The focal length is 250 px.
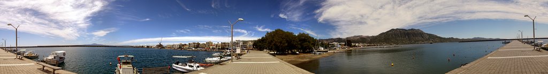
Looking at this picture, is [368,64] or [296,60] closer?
[368,64]

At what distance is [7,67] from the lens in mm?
20562

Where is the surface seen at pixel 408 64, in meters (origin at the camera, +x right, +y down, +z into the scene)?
(21.78, 4.43, 40.59)

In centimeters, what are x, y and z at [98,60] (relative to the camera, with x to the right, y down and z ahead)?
(-4126, 554, 5881)

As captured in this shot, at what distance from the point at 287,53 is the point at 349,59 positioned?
21794 millimetres

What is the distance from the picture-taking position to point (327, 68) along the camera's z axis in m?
34.5

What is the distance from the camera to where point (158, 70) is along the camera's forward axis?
16391 millimetres

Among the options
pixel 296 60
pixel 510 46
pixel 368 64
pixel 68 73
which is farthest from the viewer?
pixel 510 46

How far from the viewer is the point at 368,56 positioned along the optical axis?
65875 mm

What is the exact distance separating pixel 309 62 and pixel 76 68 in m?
38.1

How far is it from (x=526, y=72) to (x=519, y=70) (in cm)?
106

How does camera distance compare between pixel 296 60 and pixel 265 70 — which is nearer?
pixel 265 70

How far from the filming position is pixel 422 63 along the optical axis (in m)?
42.4

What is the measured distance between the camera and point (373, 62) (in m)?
44.3

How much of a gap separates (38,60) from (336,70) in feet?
160

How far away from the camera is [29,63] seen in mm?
25312

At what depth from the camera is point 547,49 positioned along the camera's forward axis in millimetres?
35094

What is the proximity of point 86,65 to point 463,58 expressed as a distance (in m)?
71.4

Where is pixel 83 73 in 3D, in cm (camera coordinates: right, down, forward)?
(-2546, 487, 3344)

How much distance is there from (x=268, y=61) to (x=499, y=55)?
28397 mm

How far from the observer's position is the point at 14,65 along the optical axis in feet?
73.6

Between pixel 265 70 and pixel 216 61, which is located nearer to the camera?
pixel 265 70

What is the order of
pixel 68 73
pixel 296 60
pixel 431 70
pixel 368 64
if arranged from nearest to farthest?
1. pixel 68 73
2. pixel 431 70
3. pixel 368 64
4. pixel 296 60
